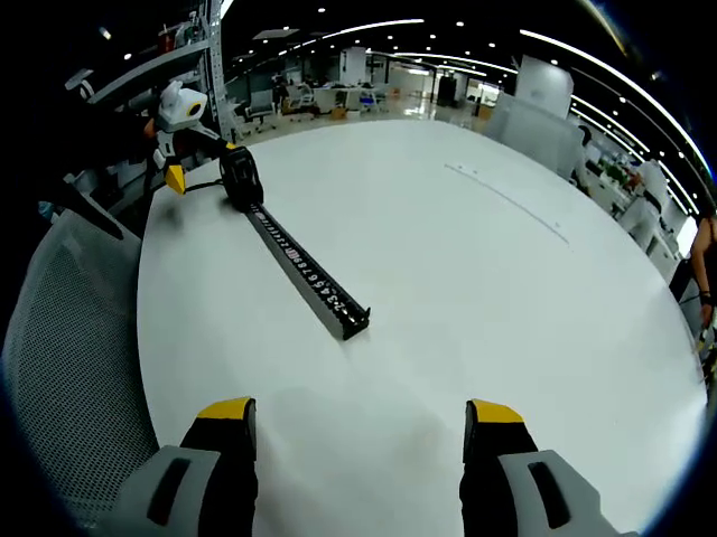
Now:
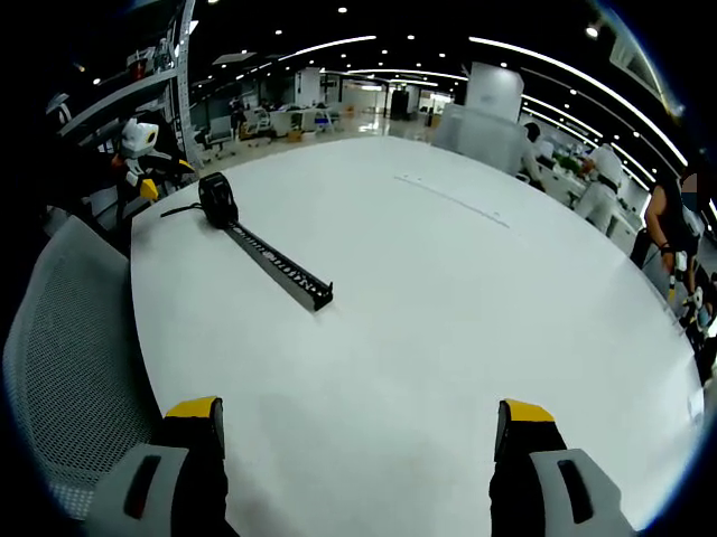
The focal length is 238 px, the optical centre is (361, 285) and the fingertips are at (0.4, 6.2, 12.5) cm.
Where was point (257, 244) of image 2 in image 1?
[280, 237]
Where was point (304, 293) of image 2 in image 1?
[332, 316]
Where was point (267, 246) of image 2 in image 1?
[292, 241]
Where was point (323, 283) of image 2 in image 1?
[358, 305]
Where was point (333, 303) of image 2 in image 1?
[367, 330]
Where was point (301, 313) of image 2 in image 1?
[326, 338]
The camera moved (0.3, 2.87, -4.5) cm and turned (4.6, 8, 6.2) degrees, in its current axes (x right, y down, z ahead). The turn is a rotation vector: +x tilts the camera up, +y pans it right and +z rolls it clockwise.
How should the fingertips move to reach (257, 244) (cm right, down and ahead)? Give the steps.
Match in image 1: (280, 237)
Lens distortion: too large to triangulate
Depth by eye: about 29.2 cm
Right of the camera: about -14.0 cm
Down from the camera: about -5.6 cm
From the fingertips = (right, down, depth) - fingertips = (-14.0, -5.6, 29.2) - (0.4, 6.2, 12.5) = (-14.4, -11.8, 16.7) cm
Between the fingers? no
